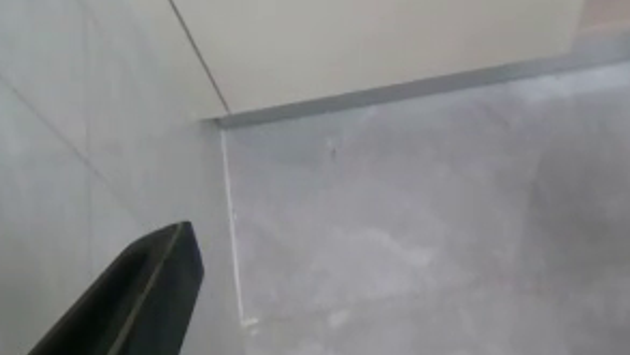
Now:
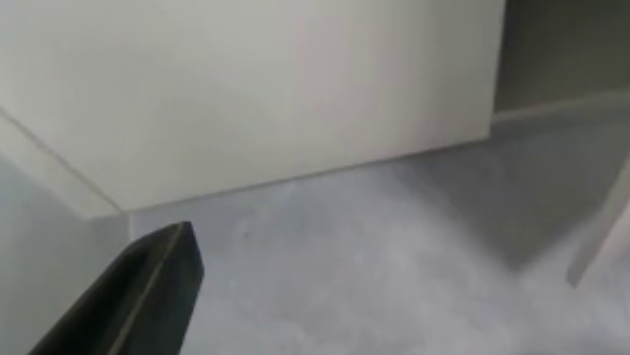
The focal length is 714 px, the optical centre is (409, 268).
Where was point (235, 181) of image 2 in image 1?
[342, 82]
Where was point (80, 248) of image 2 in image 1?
[198, 139]
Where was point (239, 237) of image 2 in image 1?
[328, 152]
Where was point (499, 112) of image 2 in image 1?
[584, 26]
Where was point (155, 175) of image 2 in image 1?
[277, 66]
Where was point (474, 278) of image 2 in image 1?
[548, 191]
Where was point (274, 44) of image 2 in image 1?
out of view
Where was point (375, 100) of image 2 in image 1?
out of view
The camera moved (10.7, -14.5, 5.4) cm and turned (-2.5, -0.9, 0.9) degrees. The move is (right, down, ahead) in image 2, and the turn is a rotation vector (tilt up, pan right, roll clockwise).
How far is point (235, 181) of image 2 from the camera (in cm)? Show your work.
Match in image 1: (342, 82)
Lens distortion: small
Without the rotation = (342, 82) rotated by (2.5, 0.9, -0.9) degrees = (349, 50)
Parallax in y = 50 - 181 = -131 px
Pixels from centre = 50 - 268 = -218 px
Depth = (focal length × move down - pixels from centre × move ahead) / parallax = (714 × (-14.5) - (-218) × 5.4) / (-131) = (-10353 - (-1177.2)) / (-131) = -9175.8 / (-131) = 70.0 cm
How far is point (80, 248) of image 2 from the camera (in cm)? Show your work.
Match in image 1: (198, 139)
Lens distortion: small
Without the rotation = (198, 139) rotated by (2.5, 0.9, -0.9) degrees = (206, 110)
Parallax in y = 110 - 248 = -138 px
Pixels from centre = 110 - 268 = -158 px
Depth = (focal length × move down - pixels from centre × move ahead) / parallax = (714 × (-14.5) - (-158) × 5.4) / (-138) = (-10353 - (-853.2)) / (-138) = -9499.8 / (-138) = 68.8 cm
